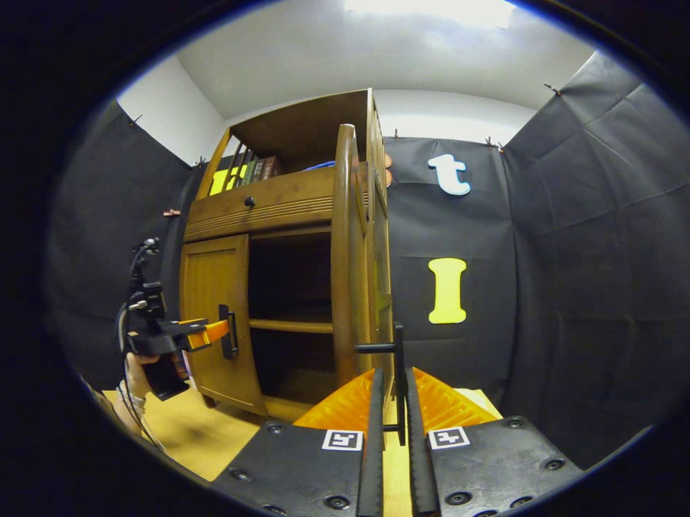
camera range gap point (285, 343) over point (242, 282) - 36cm
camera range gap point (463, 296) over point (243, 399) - 42cm
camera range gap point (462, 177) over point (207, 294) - 46cm
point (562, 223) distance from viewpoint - 55cm
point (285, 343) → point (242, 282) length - 49cm
